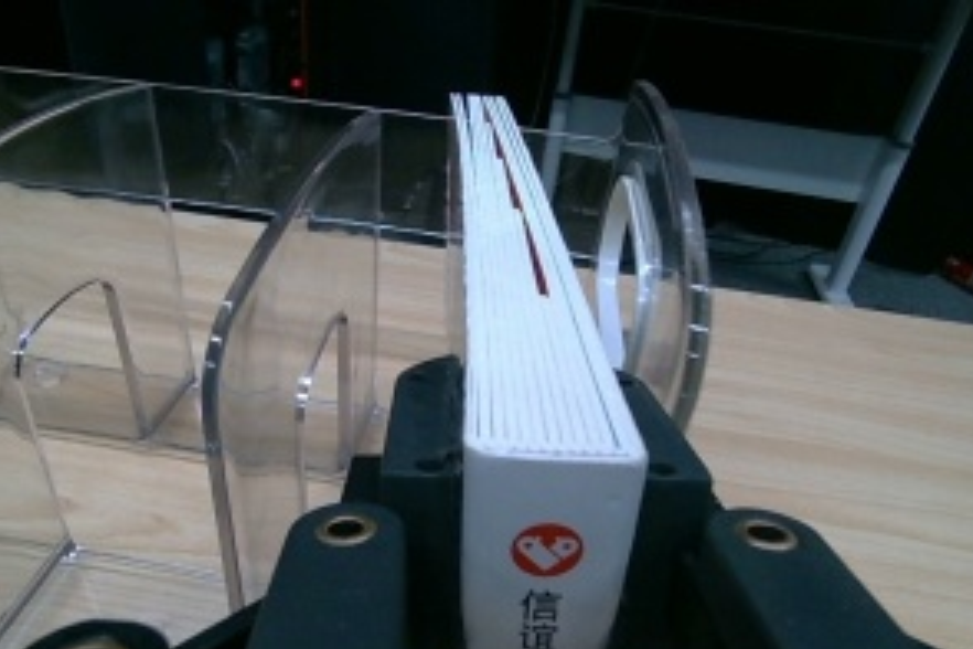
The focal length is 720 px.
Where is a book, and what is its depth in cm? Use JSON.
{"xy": [551, 442], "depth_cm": 7.0}
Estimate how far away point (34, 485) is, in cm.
20.8
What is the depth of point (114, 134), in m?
0.217
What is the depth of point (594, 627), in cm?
7.8
